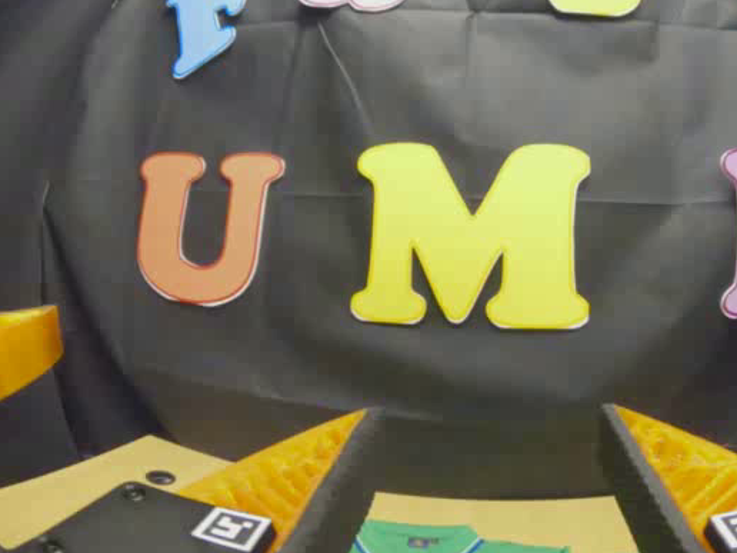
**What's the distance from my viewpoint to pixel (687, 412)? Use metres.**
0.564 m

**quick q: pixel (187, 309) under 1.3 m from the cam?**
Yes

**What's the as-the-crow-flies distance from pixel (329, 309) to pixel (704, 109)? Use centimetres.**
71.5 cm

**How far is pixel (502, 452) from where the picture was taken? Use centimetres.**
63.7 cm

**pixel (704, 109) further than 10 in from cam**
Yes

